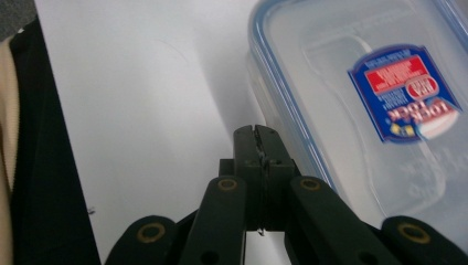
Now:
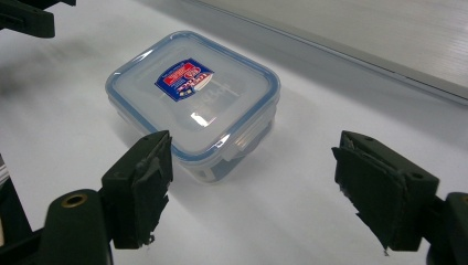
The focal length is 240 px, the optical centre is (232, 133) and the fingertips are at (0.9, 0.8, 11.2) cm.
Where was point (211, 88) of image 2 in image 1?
[449, 146]
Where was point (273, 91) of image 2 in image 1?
out of view
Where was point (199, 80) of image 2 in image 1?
[432, 113]
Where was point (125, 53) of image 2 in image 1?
out of view
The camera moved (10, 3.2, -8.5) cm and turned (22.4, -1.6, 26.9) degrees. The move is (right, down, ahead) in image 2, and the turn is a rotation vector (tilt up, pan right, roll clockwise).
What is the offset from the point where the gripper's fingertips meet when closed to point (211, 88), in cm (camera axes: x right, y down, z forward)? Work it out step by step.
Match in image 1: (449, 146)
Lens distortion: small
Without the rotation = (449, 146) rotated by (-22.4, 1.6, -26.9) degrees = (468, 133)
Shift in x = 468 - 211 = 257 px
Pixels from centre = 468 - 232 = 236 px
Depth = (focal length · move right - pixels from centre · move ahead) / shift = (240 · 10 - 236 · (-8.5)) / 257 = (2400 - (-2006)) / 257 = 4406 / 257 = 17.1 cm
Right of the camera = (x - centre x) · depth / focal length = (211 - 232) · 17.1 / 240 = -1.5 cm
Down from the camera = (y - centre y) · depth / focal length = (88 - 133) · 17.1 / 240 = -3.2 cm
From the fingertips = (right, down, depth) - fingertips = (-1.5, -3.2, 17.1) - (0.9, 0.8, 11.2) = (-2.4, -4.0, 5.9) cm
Is that point where the fingertips would close? no
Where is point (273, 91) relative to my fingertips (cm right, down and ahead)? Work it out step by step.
Match in image 1: out of view, so can't triangulate
Estimated depth ≈ 16.2 cm
Right of the camera = (x - centre x) · depth / focal length = (273 - 232) · 16.2 / 240 = 2.8 cm
Down from the camera = (y - centre y) · depth / focal length = (91 - 133) · 16.2 / 240 = -2.8 cm
From the fingertips = (right, down, depth) - fingertips = (2.8, -2.8, 16.2) - (0.9, 0.8, 11.2) = (1.9, -3.6, 5.0) cm
Is that point where the fingertips would close? no
